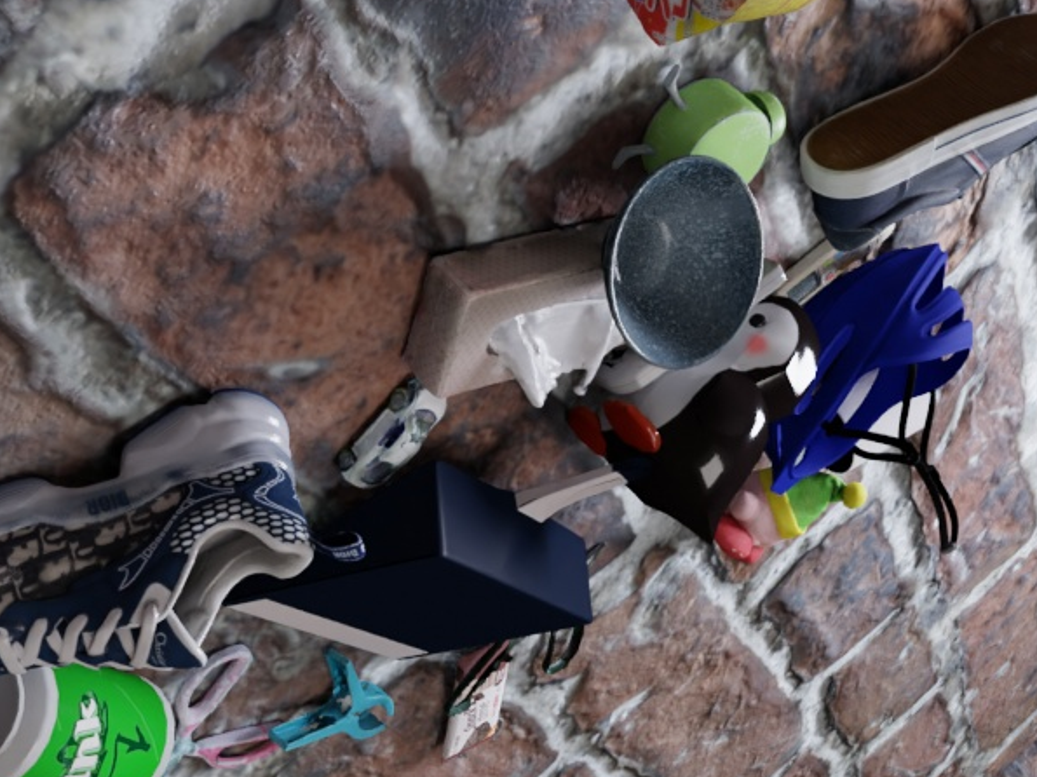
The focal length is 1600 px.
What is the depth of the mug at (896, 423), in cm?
143.8
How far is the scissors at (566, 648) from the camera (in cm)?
136.3
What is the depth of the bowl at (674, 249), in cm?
102.3
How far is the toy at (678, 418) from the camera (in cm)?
120.4
